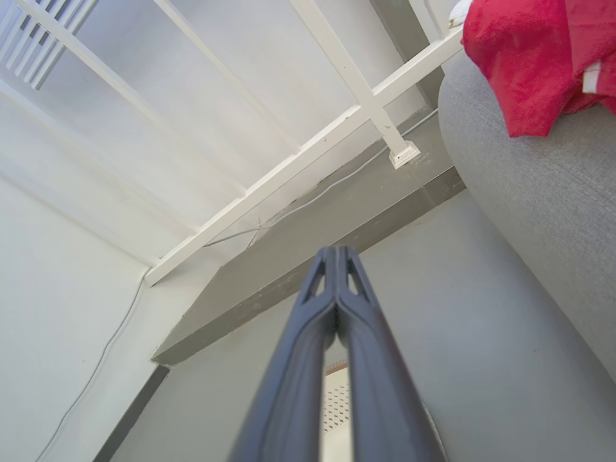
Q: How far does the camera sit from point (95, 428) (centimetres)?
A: About 98.8 cm from the camera.
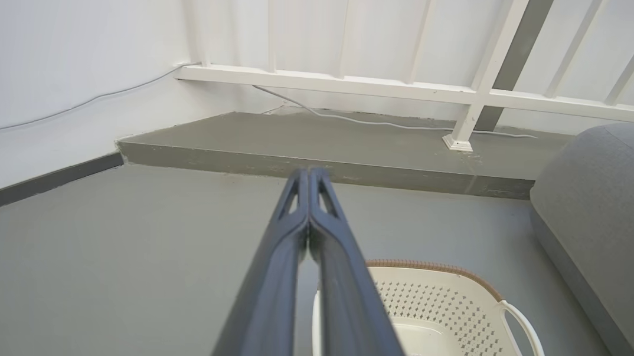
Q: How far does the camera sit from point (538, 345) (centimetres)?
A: About 38.8 cm from the camera.
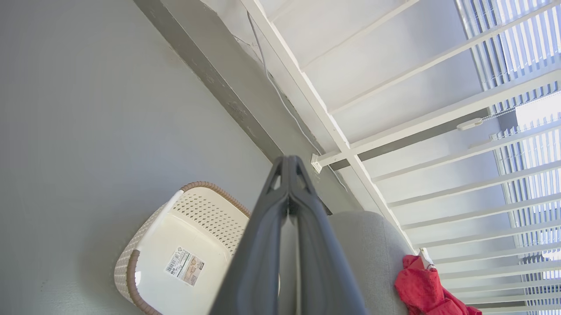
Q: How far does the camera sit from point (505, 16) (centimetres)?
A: About 56.8 cm from the camera.
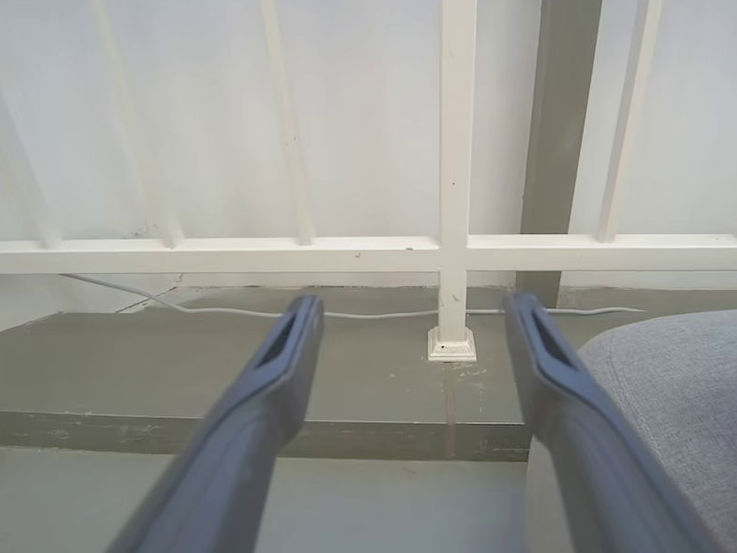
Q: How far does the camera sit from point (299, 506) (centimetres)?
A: About 58.3 cm from the camera.
